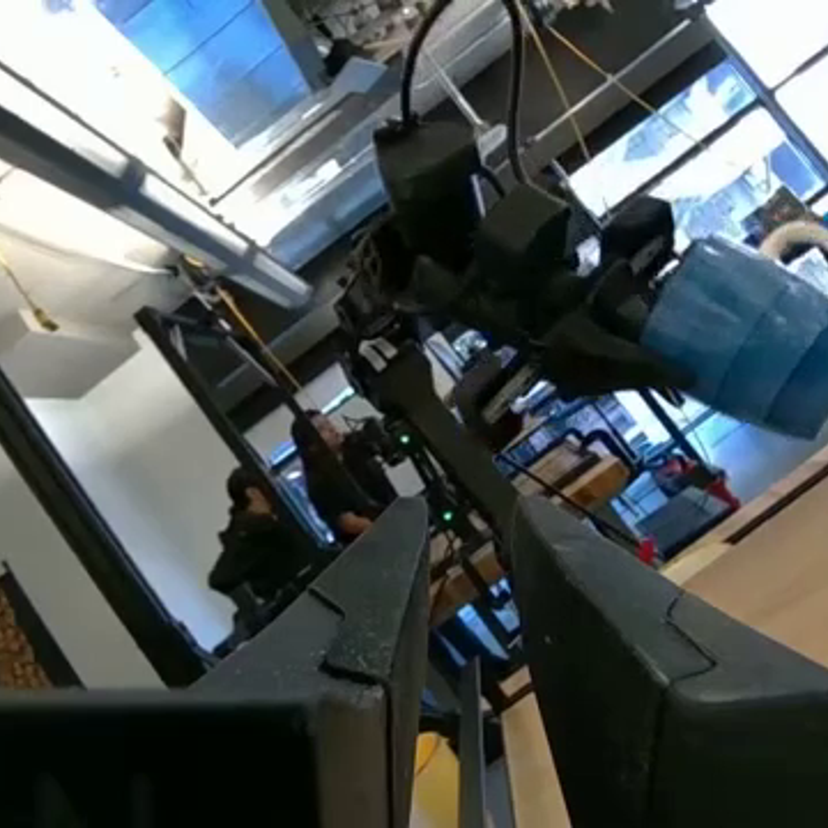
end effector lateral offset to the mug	0.155 metres to the right
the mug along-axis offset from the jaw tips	0.266 metres
